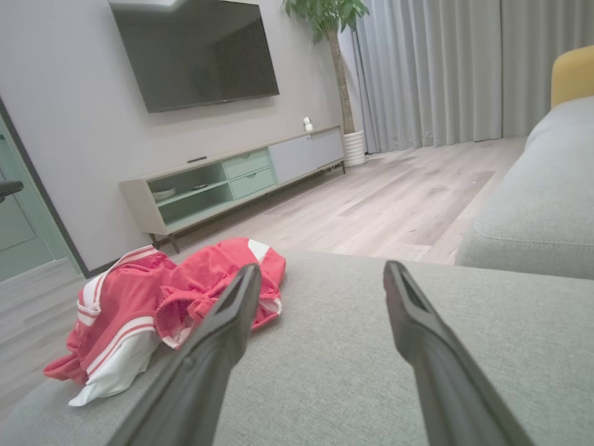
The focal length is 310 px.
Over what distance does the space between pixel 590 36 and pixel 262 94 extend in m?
2.861

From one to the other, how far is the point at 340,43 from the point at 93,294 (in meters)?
3.901

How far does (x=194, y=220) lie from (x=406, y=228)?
52.82 inches

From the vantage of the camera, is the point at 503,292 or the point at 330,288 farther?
the point at 330,288

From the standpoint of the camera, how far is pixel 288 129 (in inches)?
123.36

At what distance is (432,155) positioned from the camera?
3.156 meters

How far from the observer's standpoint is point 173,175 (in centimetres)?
206.5

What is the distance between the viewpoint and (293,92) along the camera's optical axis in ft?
10.386

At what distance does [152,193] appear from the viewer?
197.5 cm

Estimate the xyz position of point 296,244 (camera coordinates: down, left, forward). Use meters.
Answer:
(0.117, 0.004, 1.656)

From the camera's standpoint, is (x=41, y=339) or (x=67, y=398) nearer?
(x=67, y=398)

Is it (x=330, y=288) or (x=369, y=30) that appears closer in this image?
(x=330, y=288)

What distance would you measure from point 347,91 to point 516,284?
11.795 ft

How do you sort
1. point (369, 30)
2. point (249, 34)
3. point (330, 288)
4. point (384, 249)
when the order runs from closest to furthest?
point (330, 288) < point (384, 249) < point (249, 34) < point (369, 30)

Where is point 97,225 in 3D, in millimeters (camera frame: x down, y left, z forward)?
(20, 1256, 1995)

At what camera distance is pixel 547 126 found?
1.395 m

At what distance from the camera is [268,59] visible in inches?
110.24

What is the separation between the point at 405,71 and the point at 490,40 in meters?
0.887

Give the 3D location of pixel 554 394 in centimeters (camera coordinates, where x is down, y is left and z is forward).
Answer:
(11.4, -17.2, 17.9)

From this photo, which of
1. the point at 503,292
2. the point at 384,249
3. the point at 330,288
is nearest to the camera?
the point at 503,292

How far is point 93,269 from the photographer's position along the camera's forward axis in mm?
1973

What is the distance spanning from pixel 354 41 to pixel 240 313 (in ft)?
14.353

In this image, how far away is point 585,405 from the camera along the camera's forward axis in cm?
16.5
